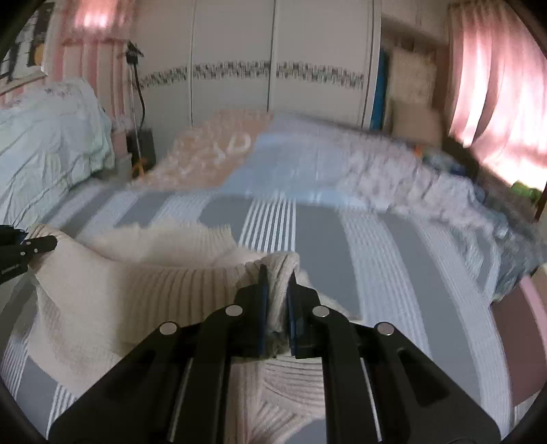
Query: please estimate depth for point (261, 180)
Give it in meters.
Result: 0.85 meters
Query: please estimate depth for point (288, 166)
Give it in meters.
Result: 0.91 meters
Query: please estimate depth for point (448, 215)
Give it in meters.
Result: 0.70 meters
